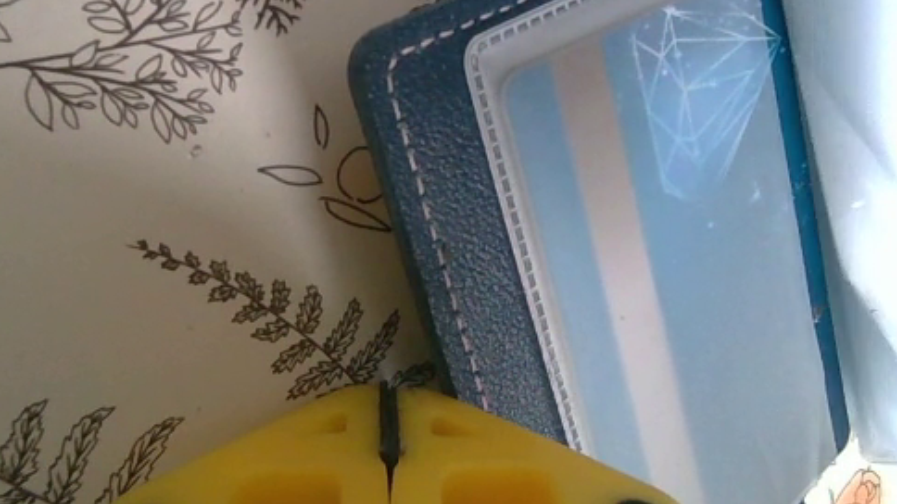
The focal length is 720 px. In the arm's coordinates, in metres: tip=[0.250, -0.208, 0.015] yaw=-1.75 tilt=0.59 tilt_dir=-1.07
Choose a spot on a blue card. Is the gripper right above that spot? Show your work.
Blue card: pixel (703, 271)
Where the gripper would land: (380, 417)
Gap right in the picture ≈ 0.045 m
Gap up in the picture ≈ 0.017 m
Picture right, in the arm's axes = (cos(yaw), sin(yaw)) = (cos(-1.75), sin(-1.75)) = (-0.178, -0.984)
Picture up, in the arm's axes = (-sin(yaw), cos(yaw)) = (0.984, -0.178)
Move = gap right * picture right + gap up * picture up = 0.045 * (-0.178, -0.984) + 0.017 * (0.984, -0.178) = (0.009, -0.047) m
Target = tip + move = (0.250, -0.208) + (0.009, -0.047) = (0.259, -0.255) m
Length of the move = sqrt(0.009^2 + (-0.047)^2) = 0.048 m
Lined up (within 0.02 m)? 0.048 >= 0.02, so no
